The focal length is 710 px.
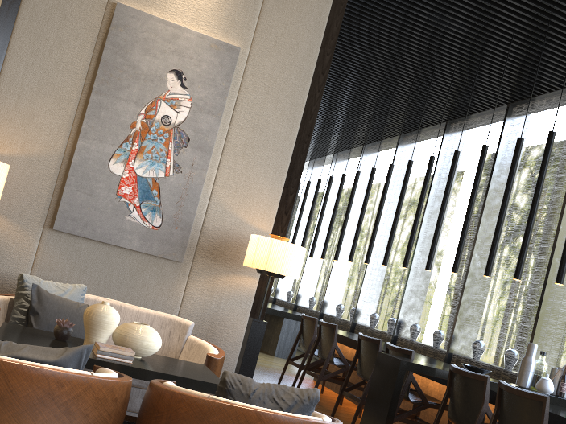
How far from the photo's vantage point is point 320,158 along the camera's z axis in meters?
15.2

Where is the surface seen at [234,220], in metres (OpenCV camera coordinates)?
(-0.33, 0.06, 4.89)

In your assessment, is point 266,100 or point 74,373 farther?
point 266,100

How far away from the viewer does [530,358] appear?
5.30 m

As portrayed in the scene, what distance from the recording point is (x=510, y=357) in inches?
296

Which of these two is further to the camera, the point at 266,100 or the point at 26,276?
the point at 266,100

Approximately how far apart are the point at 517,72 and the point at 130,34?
15.4 feet

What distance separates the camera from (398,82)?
9.16m

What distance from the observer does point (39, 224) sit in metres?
4.53

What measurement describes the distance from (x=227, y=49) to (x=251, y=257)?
1432 millimetres

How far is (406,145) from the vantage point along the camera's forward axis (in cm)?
1148

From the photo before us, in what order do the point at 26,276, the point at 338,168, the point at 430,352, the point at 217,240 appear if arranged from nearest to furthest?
the point at 26,276 < the point at 217,240 < the point at 430,352 < the point at 338,168

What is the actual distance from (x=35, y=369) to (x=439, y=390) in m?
4.68

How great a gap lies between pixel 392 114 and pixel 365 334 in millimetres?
3371

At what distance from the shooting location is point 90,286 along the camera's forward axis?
460 cm

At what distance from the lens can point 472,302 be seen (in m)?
8.56

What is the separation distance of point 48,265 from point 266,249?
4.51ft

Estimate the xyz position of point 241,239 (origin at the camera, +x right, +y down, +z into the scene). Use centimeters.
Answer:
(-29, 19, 490)

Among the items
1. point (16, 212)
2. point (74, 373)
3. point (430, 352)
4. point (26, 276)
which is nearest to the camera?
point (74, 373)

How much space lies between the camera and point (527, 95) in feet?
27.2

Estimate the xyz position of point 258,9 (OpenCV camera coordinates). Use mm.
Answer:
(-162, -1386, 4984)

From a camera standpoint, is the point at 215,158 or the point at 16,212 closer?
the point at 16,212

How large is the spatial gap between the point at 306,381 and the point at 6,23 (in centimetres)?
560
